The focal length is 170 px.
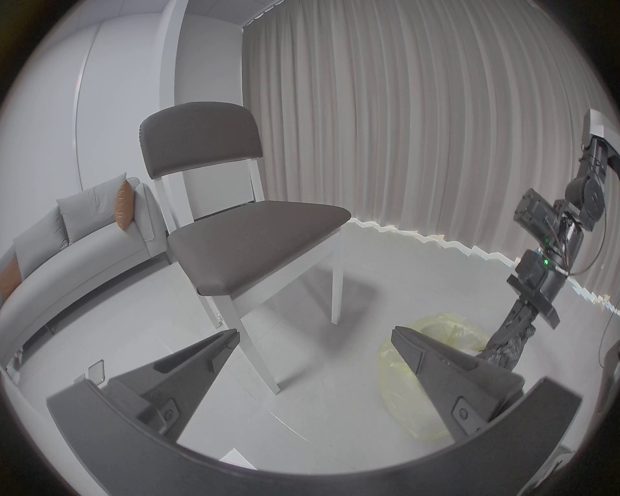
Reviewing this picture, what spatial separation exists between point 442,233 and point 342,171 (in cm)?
102.9

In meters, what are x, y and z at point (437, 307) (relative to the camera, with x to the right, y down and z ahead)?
(0.577, 0.271, 0.632)

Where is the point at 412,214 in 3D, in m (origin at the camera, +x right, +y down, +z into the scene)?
(0.834, -0.279, 1.236)

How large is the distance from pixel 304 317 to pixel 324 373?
246 mm

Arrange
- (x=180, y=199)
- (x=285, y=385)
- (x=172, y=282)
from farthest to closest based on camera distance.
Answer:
1. (x=180, y=199)
2. (x=172, y=282)
3. (x=285, y=385)

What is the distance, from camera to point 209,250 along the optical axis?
25.7 centimetres

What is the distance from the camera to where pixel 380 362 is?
28.8 cm

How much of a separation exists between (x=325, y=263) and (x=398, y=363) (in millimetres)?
762

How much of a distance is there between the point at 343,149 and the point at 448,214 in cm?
104.6

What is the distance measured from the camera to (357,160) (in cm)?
137.7

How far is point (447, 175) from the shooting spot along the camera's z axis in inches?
40.05

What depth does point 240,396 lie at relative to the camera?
0.378 m

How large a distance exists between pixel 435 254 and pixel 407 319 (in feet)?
2.264

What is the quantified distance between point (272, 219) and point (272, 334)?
45.4 centimetres

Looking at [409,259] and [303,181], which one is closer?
[409,259]

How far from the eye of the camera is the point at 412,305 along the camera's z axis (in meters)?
0.665

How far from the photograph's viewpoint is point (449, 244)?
3.727 feet

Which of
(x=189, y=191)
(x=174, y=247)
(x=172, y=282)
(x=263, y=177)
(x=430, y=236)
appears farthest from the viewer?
(x=263, y=177)

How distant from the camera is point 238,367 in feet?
1.521

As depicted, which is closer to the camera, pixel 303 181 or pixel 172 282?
pixel 172 282

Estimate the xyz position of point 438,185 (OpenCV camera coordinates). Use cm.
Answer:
(97.2, -48.2, 104.8)

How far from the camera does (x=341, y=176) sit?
1480mm
